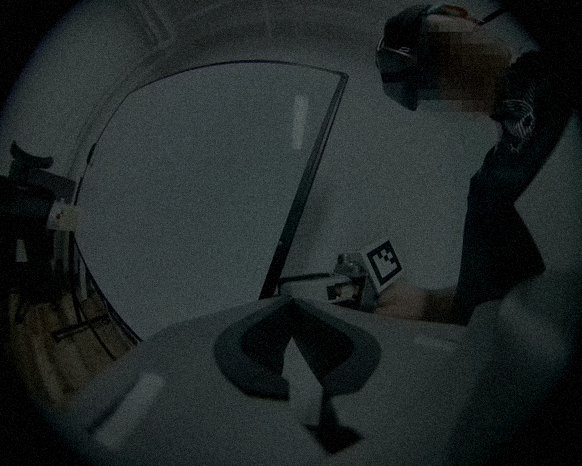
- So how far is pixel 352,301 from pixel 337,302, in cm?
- Around 2.2 centimeters
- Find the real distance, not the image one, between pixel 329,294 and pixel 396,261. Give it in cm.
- Around 11.4 centimeters
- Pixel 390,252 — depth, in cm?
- Around 18.1 centimeters
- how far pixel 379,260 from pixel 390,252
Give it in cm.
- Around 2.4 centimeters
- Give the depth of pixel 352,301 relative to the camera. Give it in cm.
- Around 17.8 centimeters
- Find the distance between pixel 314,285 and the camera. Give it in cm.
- Around 18.6 centimeters
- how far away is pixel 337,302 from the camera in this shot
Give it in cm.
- Around 17.9 centimeters
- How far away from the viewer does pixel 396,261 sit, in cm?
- Around 17.7 centimeters
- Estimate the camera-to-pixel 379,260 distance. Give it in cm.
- Around 17.7 centimeters
